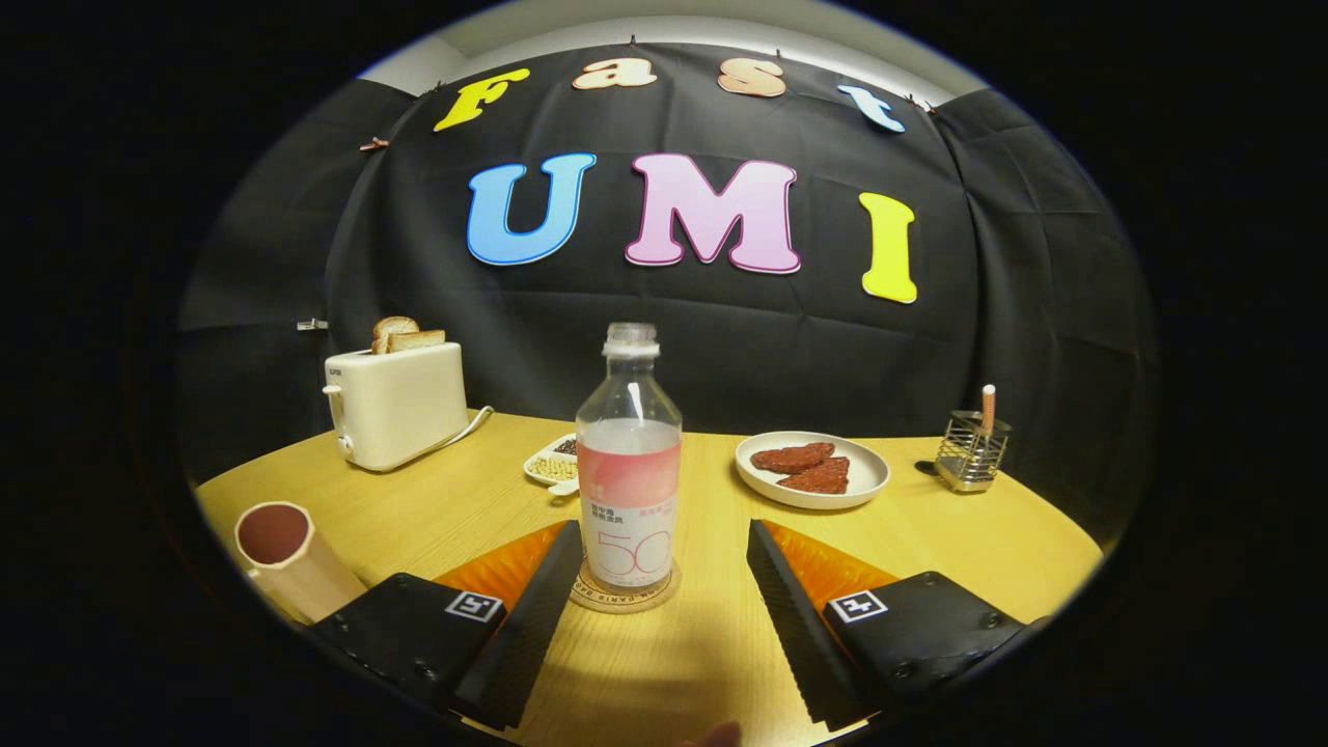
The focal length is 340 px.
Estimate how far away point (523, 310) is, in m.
0.646
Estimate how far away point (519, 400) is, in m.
0.691
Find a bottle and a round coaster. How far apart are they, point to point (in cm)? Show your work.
Bottle: pixel (629, 421), depth ≈ 15.2 cm
Round coaster: pixel (592, 598), depth ≈ 16.4 cm
Gap across the image ≈ 13.2 cm
Depth gap = 16.4 − 15.2 = 1.2 cm
Total distance = √(gap across the image² + depth gap²) = √(13.2² + 1.2²) = 13.3 cm
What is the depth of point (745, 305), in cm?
61.7
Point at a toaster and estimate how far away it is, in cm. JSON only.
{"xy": [394, 392], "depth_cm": 31.7}
